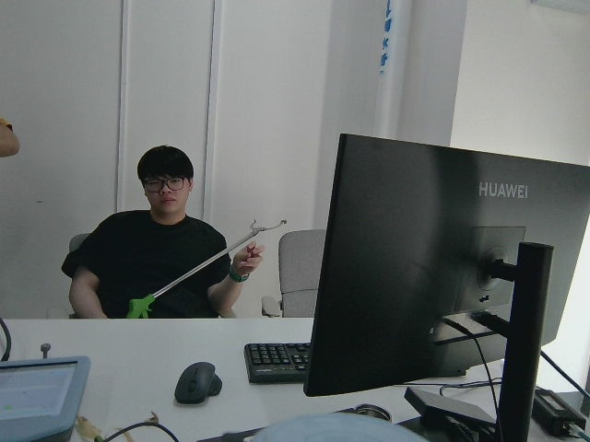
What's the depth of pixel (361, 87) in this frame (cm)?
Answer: Somewhere near 233.3 cm.
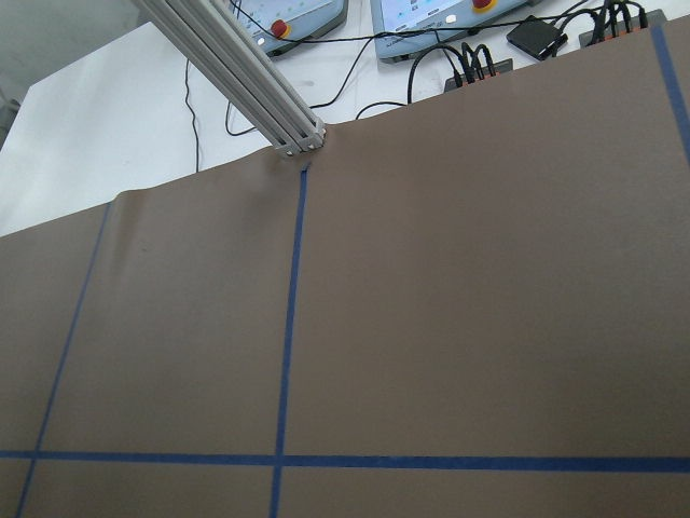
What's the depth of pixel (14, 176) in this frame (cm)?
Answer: Somewhere near 132.7 cm.
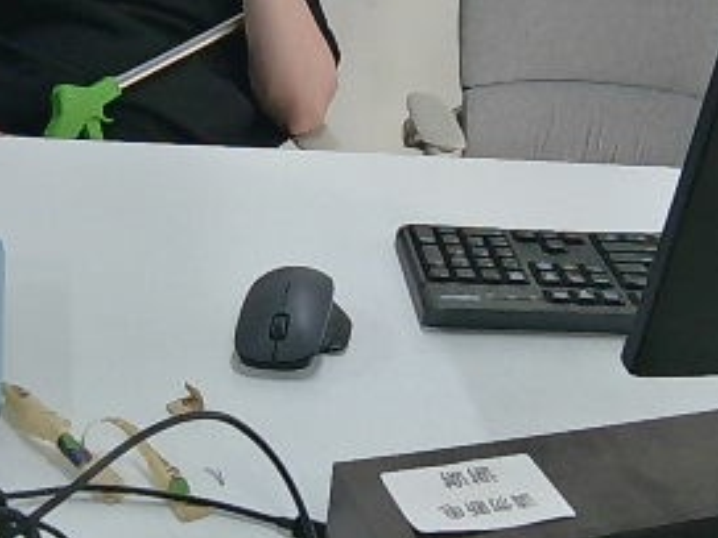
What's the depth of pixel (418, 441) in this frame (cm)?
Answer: Somewhere near 71.9 cm.
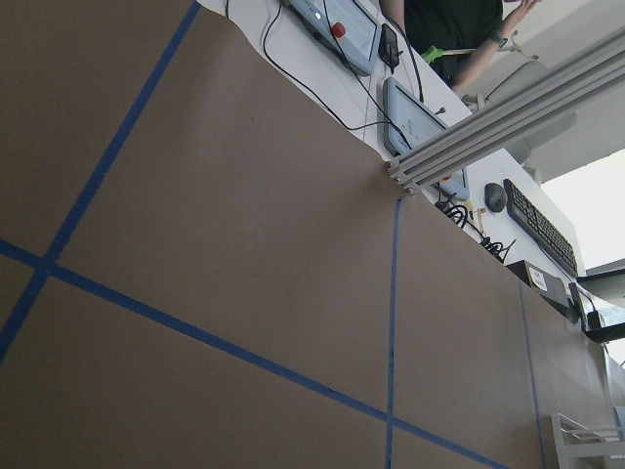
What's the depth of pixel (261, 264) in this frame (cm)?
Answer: Somewhere near 48.8 cm.
